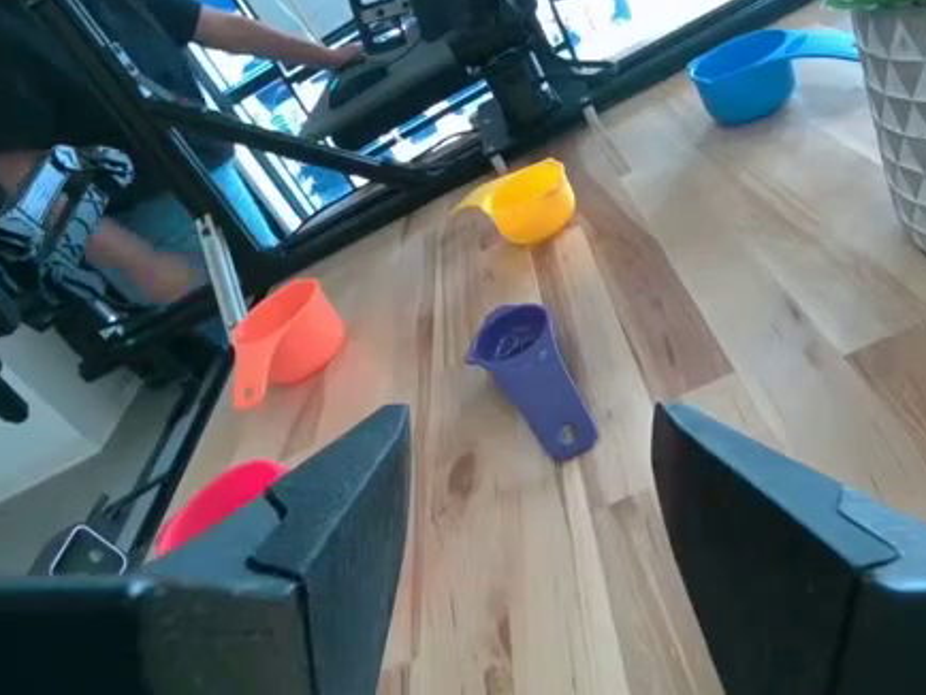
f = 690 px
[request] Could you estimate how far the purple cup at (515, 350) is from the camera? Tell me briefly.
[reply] It's 43.8 centimeters away.
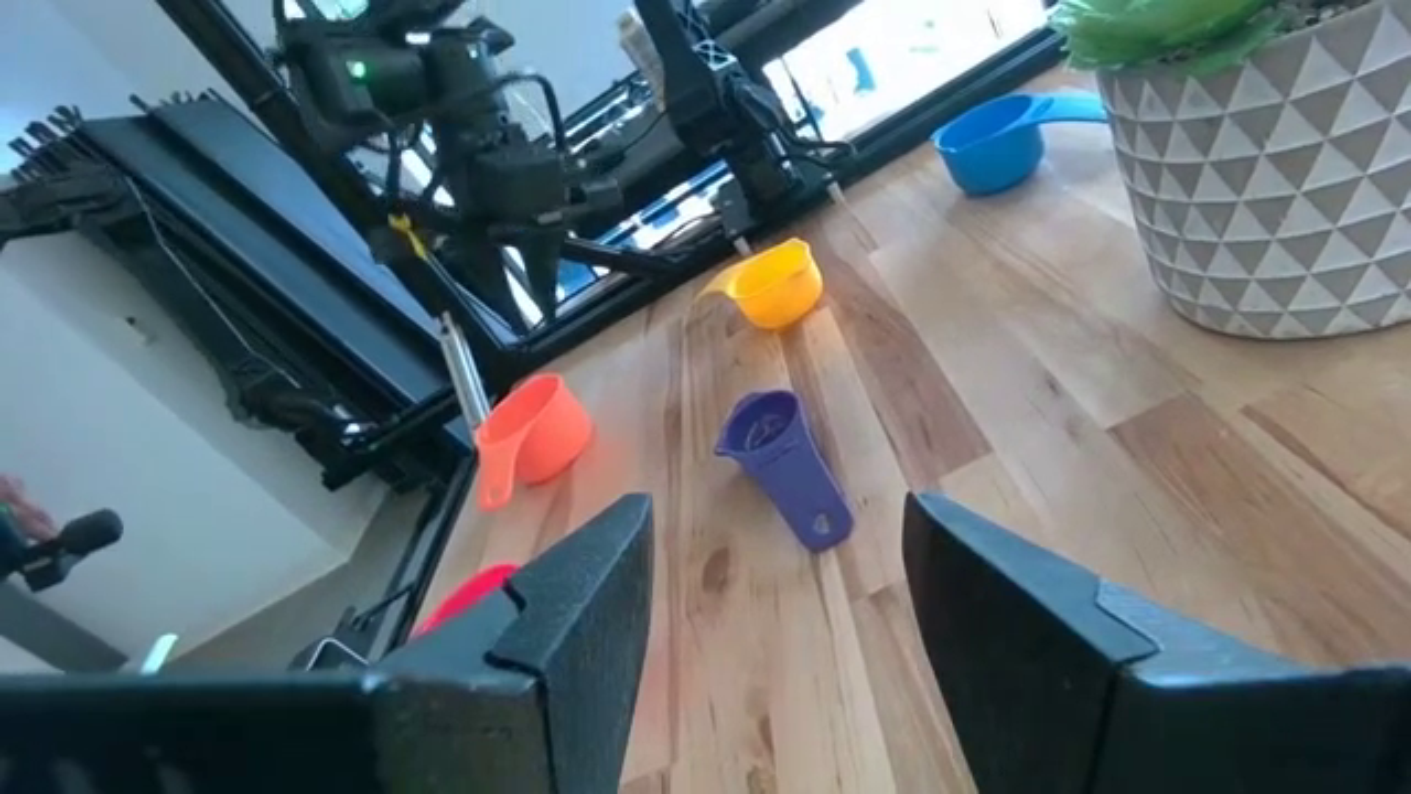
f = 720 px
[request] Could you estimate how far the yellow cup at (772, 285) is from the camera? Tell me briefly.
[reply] It's 53.4 centimeters away.
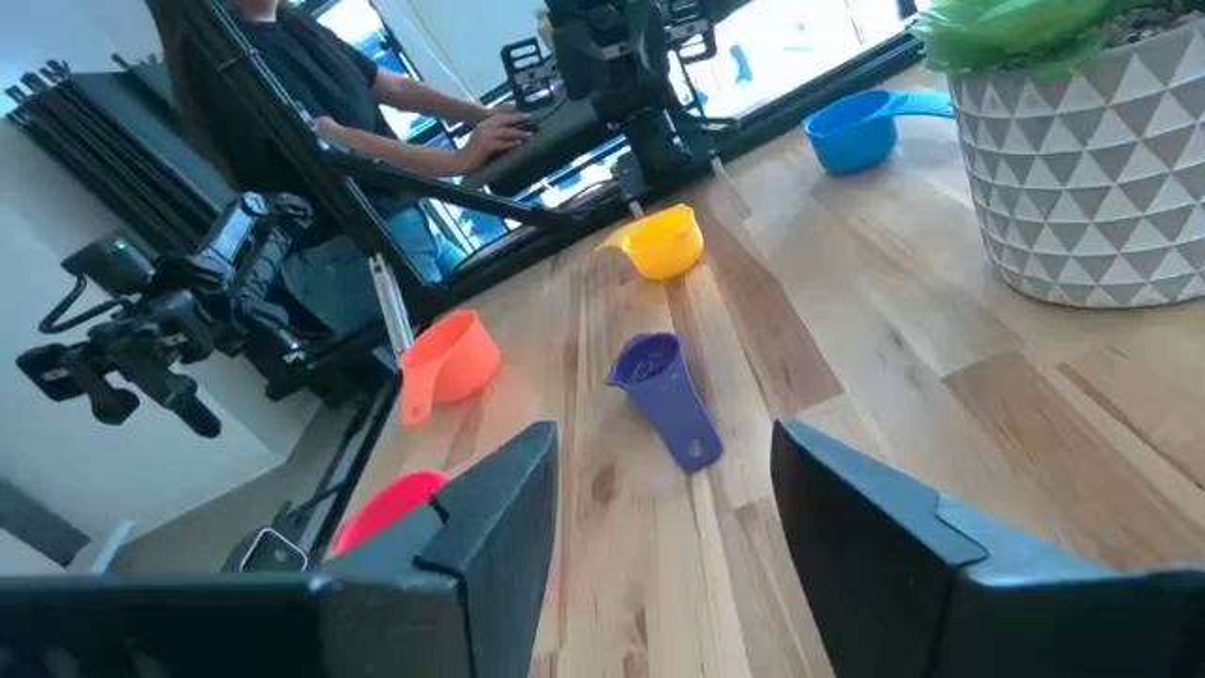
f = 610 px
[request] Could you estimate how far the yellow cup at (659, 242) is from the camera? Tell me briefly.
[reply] It's 58.3 centimeters away.
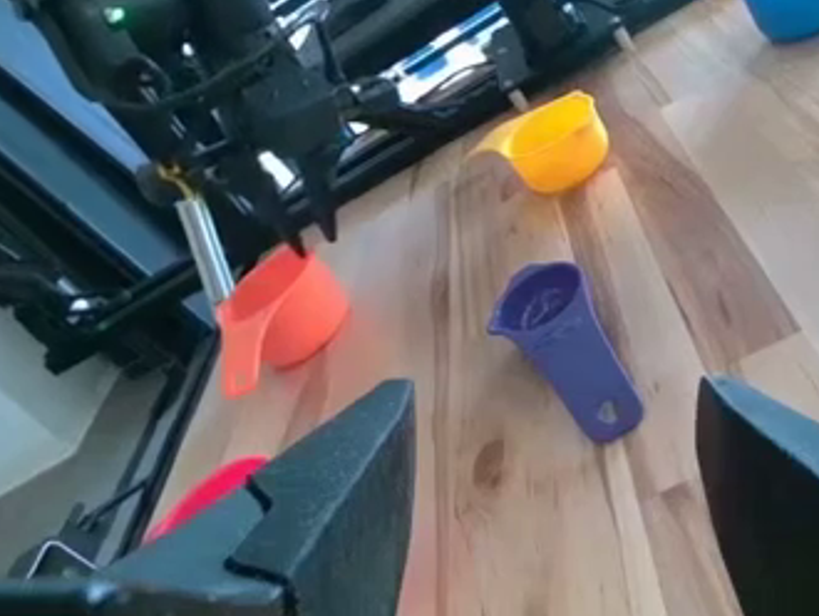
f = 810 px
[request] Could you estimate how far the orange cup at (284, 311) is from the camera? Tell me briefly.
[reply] It's 56.1 centimeters away.
